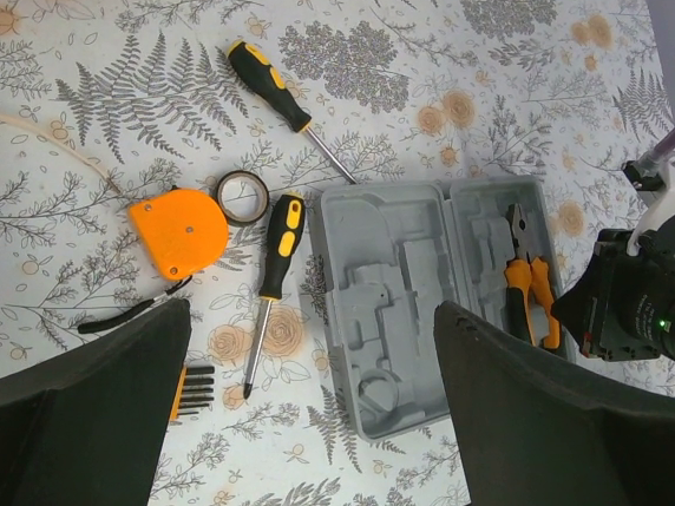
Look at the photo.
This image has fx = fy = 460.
remaining gripper advance to the black-and-yellow screwdriver located at (254,69): 25.4 cm
end effector lateral offset to the black-and-yellow screwdriver located at (254,69): Left 4.8 cm
